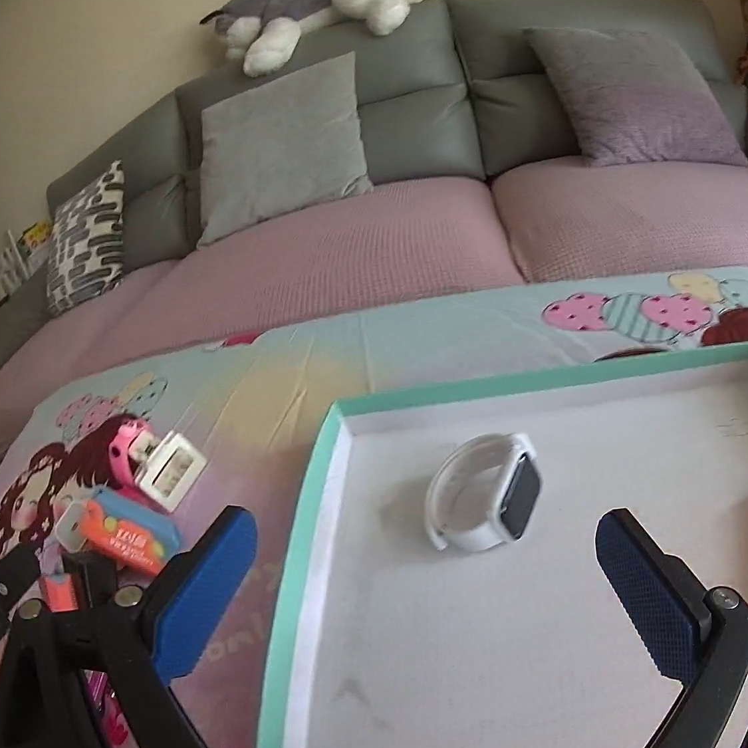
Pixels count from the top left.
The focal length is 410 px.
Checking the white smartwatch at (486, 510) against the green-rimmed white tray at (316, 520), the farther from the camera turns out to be the green-rimmed white tray.
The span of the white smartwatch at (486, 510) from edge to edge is 5.5 cm.
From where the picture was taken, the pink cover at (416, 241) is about 49.7 cm away.
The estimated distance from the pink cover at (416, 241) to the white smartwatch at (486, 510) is 40.9 cm.
